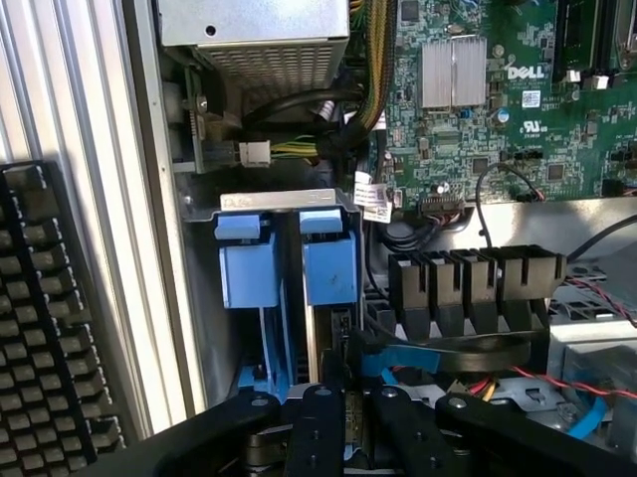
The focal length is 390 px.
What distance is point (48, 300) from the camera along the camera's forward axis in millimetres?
293

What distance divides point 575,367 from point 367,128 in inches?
7.23

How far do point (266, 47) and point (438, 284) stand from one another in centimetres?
15.9

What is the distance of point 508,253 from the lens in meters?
0.242

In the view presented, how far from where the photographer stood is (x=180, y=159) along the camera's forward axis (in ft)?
0.524

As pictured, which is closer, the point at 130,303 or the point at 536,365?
the point at 536,365

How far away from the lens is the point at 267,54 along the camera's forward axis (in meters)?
0.144

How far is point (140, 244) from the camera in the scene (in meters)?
0.319

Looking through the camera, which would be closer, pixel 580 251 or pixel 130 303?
pixel 580 251

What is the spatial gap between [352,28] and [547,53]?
0.144 metres

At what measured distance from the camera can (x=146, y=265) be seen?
0.324 meters

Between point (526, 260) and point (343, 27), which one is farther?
point (526, 260)

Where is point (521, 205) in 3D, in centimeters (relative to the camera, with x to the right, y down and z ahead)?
(16.2, -3.0, 31.0)

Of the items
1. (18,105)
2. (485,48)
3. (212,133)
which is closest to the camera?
(212,133)

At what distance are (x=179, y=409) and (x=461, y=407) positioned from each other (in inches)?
12.90

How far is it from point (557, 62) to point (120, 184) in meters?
0.335

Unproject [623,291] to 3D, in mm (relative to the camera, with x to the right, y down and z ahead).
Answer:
(207, 33, 262)

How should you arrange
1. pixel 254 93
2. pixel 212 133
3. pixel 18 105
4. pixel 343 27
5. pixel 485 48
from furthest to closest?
1. pixel 18 105
2. pixel 485 48
3. pixel 254 93
4. pixel 212 133
5. pixel 343 27

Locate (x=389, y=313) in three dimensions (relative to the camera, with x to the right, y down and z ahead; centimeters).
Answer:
(4.3, 4.2, 23.3)

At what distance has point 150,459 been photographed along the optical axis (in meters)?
0.080

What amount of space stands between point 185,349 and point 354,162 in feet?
0.474

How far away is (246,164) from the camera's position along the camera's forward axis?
0.203 meters

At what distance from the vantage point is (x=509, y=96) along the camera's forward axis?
0.280 metres
